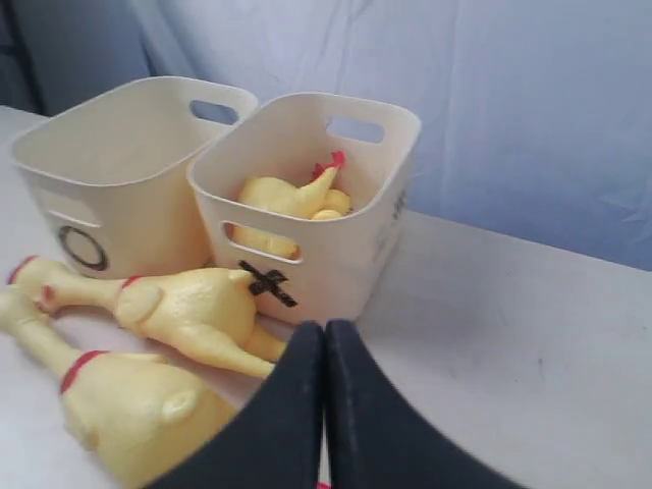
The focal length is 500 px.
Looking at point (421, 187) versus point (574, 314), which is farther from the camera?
point (421, 187)

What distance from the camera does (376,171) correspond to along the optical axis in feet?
2.030

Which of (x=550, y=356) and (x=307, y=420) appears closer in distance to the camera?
(x=307, y=420)

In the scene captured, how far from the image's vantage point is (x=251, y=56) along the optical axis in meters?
0.810

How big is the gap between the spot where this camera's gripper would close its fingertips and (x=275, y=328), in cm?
37.5

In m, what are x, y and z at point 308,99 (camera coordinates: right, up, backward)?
(-0.019, 0.148, -0.600)

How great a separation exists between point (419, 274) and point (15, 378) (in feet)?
1.314

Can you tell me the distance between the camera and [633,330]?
1.609 ft

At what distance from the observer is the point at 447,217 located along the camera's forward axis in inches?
30.42

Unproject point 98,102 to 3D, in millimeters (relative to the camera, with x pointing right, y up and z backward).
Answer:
(-257, 137, -575)

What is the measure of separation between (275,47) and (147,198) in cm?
41.8

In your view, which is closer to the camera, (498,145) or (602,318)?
(602,318)

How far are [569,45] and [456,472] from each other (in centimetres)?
61.4

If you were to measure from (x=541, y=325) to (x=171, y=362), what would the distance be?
0.354 meters

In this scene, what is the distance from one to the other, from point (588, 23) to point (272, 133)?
1.195ft

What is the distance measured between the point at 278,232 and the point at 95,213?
0.578 ft

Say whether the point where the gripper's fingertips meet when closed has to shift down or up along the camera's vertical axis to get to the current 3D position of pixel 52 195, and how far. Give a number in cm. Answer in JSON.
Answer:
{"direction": "up", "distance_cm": 5.9}

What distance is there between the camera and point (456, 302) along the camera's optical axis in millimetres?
522

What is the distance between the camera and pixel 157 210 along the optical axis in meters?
0.458

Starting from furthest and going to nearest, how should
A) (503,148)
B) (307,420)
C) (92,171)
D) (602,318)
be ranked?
1. (503,148)
2. (92,171)
3. (602,318)
4. (307,420)

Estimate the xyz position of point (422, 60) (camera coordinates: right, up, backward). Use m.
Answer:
(0.129, 0.214, -0.665)

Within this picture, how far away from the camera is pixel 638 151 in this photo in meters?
0.590

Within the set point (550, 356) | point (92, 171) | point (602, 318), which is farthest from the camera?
point (92, 171)

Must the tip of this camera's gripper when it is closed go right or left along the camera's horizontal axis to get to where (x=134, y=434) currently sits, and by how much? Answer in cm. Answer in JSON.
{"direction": "left", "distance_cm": 12.7}

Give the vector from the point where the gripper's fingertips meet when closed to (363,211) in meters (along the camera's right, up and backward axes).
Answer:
(0.029, 0.043, -0.278)

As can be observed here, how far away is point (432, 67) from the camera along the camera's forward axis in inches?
26.09

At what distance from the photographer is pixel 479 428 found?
1.332 feet
